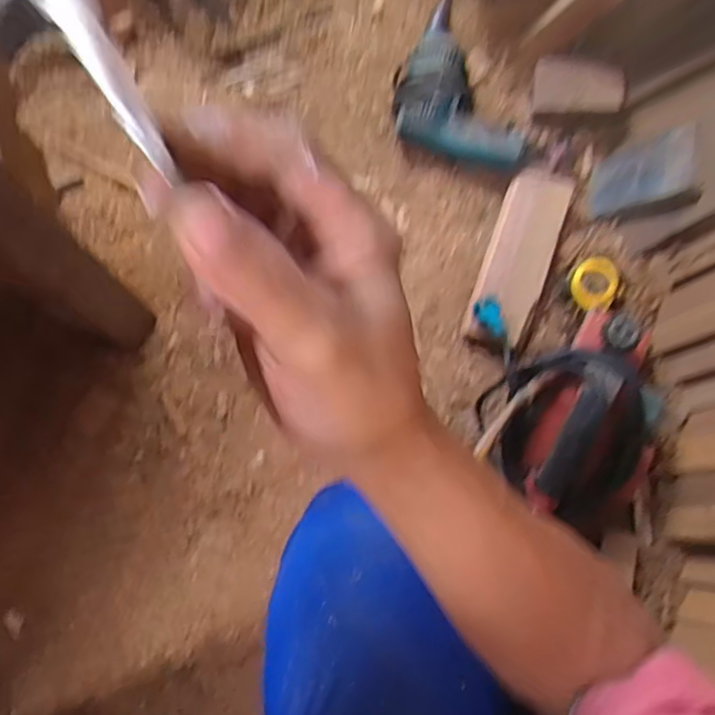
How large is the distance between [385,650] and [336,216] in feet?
0.892

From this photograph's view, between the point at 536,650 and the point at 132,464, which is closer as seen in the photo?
the point at 536,650

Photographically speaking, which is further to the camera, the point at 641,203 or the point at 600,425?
the point at 641,203

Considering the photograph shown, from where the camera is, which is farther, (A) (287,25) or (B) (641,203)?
(A) (287,25)

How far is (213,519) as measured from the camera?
2.506ft

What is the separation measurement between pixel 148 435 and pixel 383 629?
493mm

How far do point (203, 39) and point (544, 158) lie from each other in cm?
49.8

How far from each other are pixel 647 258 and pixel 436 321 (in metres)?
0.260

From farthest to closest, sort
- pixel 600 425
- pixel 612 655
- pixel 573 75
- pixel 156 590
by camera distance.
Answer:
pixel 573 75, pixel 156 590, pixel 600 425, pixel 612 655

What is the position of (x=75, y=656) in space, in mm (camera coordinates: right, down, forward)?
(-315, 335, 722)

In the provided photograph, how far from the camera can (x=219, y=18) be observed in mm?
889

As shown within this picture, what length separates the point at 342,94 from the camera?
2.955 ft

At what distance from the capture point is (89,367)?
2.607 ft

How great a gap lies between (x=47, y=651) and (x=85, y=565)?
0.098 meters

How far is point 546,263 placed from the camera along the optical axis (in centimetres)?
78.2

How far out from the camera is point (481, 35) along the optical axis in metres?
0.897

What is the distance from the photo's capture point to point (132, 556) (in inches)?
29.73

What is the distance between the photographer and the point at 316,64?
91.5cm

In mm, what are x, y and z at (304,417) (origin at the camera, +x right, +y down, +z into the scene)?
(-19, 22, 234)

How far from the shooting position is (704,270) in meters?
0.735

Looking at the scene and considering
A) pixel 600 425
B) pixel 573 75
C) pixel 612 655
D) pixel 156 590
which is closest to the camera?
pixel 612 655

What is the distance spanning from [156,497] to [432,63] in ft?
2.102

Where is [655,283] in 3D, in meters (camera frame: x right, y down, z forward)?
(0.353, -0.088, 0.767)
